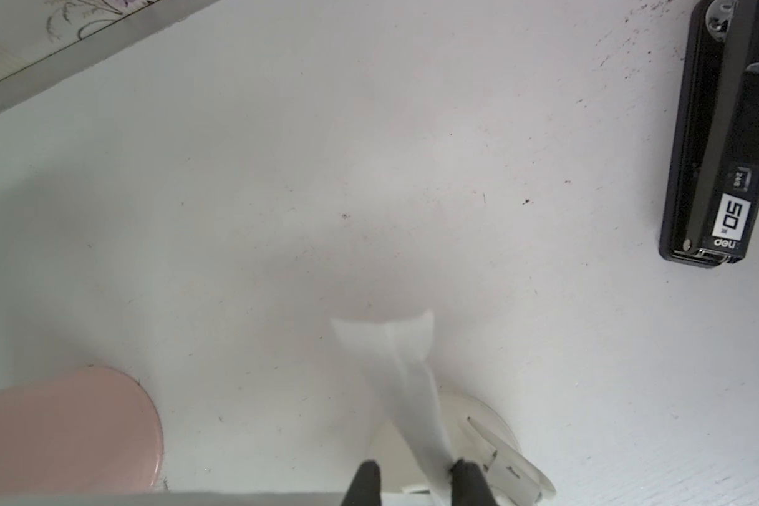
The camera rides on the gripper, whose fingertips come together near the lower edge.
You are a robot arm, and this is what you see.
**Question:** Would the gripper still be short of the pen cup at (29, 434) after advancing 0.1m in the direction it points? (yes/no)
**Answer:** No

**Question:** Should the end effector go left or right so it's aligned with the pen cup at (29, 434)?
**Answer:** Left

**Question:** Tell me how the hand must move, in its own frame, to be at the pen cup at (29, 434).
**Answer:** Left: 0.178m / down: 0.068m / forward: 0.070m

